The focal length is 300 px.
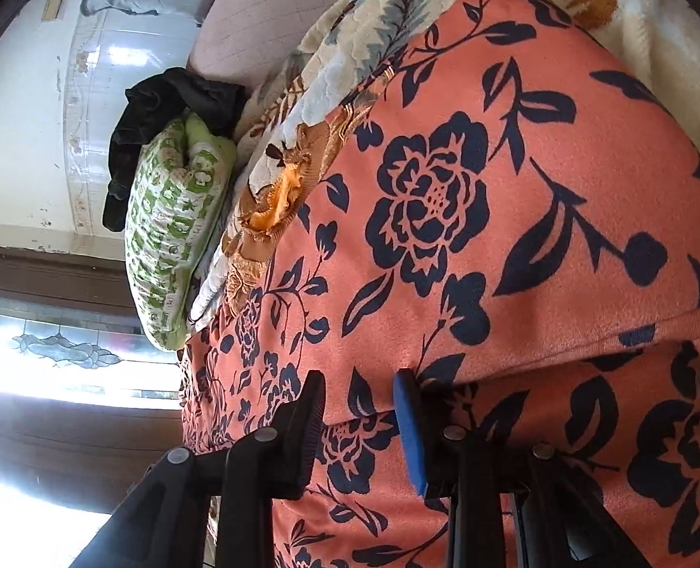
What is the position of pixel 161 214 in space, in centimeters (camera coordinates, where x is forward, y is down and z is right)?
(39.4, -11.5, -30.2)

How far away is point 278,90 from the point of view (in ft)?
1.155

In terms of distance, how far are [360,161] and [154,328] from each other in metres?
0.603

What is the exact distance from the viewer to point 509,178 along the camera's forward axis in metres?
0.085

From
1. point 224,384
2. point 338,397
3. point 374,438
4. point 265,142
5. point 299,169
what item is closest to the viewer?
point 374,438

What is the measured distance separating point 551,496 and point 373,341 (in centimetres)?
9.4

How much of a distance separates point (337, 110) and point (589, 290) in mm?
202

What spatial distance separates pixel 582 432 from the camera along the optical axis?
0.054 meters

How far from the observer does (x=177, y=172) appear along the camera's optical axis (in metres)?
0.363

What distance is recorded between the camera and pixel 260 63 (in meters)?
0.328

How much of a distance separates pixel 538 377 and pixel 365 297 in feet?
0.276

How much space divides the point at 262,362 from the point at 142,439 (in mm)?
974

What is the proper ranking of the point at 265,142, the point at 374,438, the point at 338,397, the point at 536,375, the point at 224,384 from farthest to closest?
the point at 265,142 > the point at 224,384 > the point at 338,397 > the point at 374,438 > the point at 536,375

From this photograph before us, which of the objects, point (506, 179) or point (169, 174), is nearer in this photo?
point (506, 179)

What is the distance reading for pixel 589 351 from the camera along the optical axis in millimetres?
58

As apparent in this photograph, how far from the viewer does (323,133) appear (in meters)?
0.210

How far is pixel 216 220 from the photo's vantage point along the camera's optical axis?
18.14 inches

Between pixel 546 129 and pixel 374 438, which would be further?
pixel 374 438

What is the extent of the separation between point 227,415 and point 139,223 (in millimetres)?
378

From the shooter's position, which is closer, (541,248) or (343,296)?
(541,248)

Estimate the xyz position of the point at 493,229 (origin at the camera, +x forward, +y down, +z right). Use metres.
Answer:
(0.090, -0.019, 0.048)

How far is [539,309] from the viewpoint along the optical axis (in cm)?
7.3

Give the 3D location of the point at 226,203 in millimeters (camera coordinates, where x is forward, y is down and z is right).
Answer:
(456, -137, -207)
